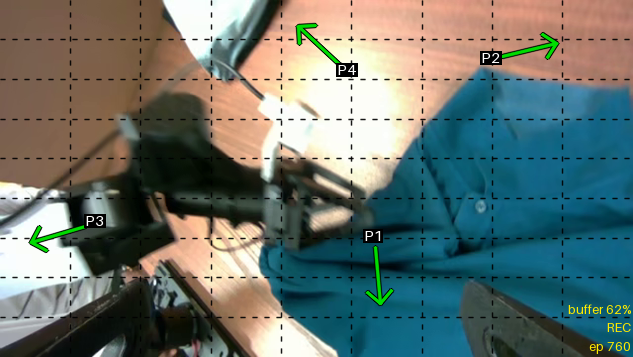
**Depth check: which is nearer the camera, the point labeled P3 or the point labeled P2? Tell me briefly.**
The point labeled P3, it seems.

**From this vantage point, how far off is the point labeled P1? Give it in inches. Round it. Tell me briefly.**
Maybe 15 inches.

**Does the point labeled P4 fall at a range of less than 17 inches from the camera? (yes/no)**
no

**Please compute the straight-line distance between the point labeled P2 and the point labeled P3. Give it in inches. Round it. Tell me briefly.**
Looks like 21 inches.

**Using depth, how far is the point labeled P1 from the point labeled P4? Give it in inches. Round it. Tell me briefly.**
Straight line: 18 inches.

